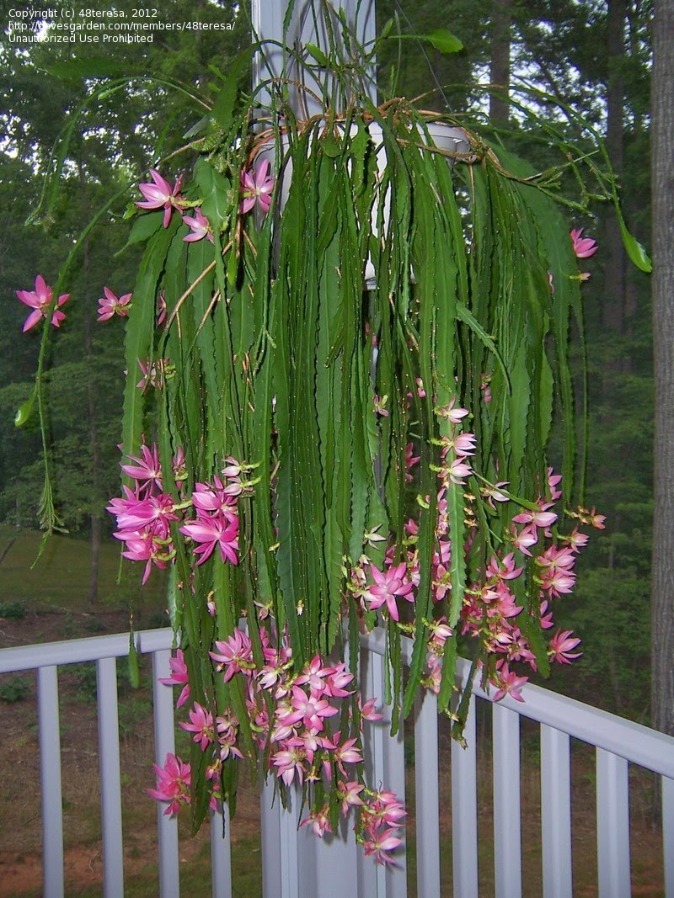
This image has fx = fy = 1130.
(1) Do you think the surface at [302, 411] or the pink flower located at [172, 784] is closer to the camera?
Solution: It looks like the surface at [302, 411] is nearer.
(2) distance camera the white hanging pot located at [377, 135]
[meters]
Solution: Its depth is about 1.355 meters.
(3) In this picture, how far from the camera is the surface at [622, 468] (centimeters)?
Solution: Looks like 160.9 centimeters.
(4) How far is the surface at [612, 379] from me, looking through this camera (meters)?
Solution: It's about 1.616 meters away.
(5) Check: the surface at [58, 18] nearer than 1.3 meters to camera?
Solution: nope
